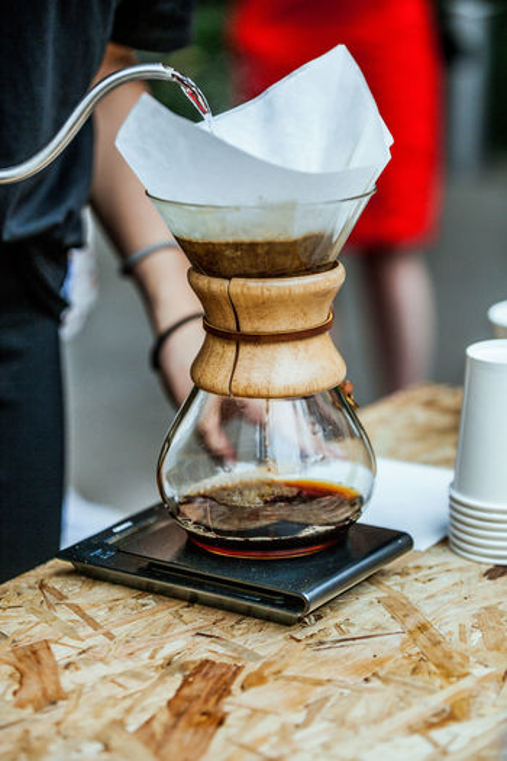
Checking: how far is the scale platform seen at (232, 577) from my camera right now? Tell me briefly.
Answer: 97.2 cm.
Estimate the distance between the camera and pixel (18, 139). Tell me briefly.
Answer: Approximately 120.0 cm.
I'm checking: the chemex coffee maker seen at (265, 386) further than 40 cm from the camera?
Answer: yes
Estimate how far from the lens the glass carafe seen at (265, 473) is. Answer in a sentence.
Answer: It's 100.7 cm away.
